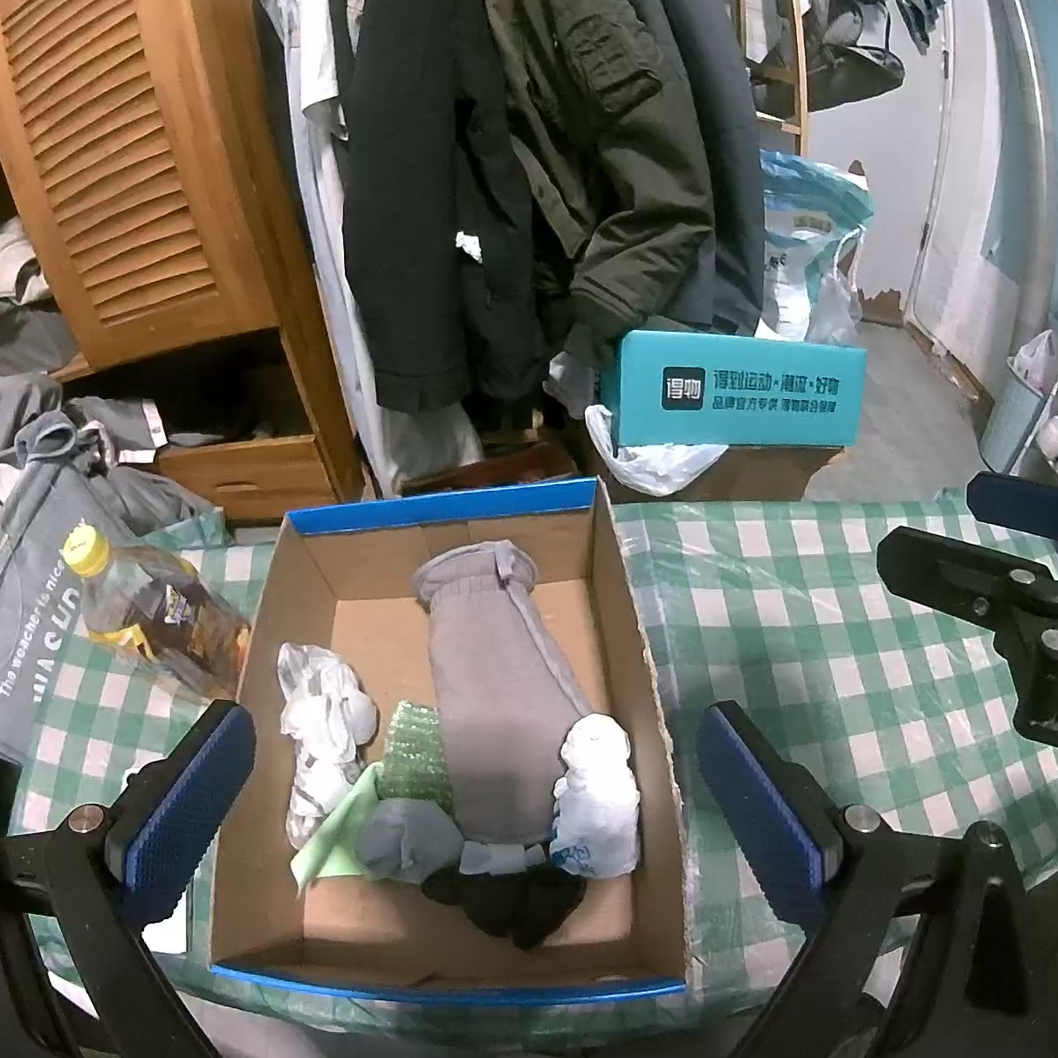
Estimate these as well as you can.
| closer: the teal box near (x=676, y=387) or the long grey cloth near (x=511, y=698) | The long grey cloth. |
